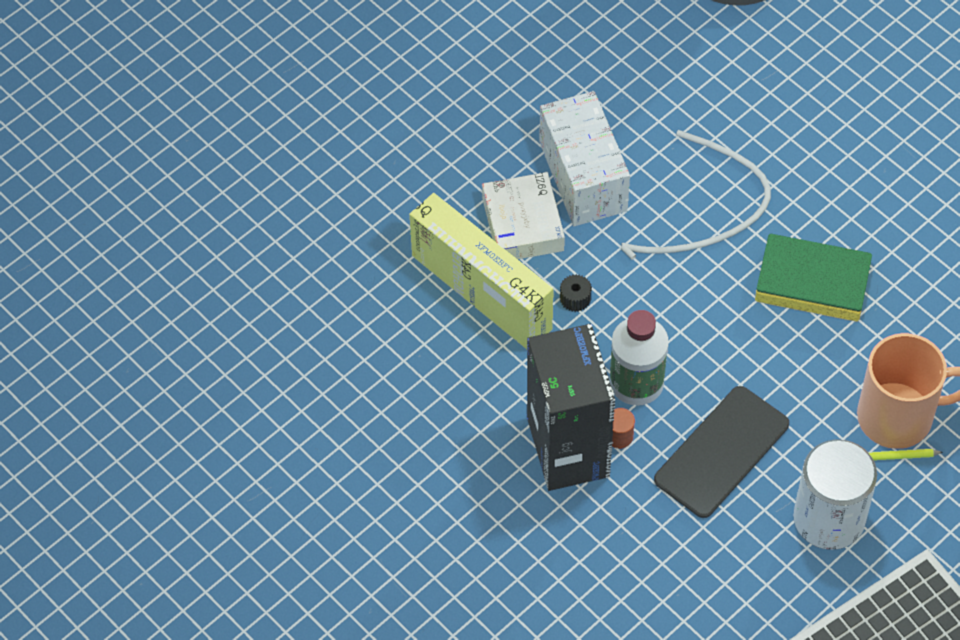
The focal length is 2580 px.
The gear at (575, 293) lies at roughly 2.79 m from the camera.
Looking at pixel (424, 45) and pixel (605, 385), the one further back is pixel (424, 45).
The camera sees the phone at (721, 451) at a depth of 2.70 m.
Between the gear at (575, 293) and the phone at (721, 451), the distance is 0.24 m.
Along the camera's viewing axis, the box at (569, 406) is 2.55 m out.
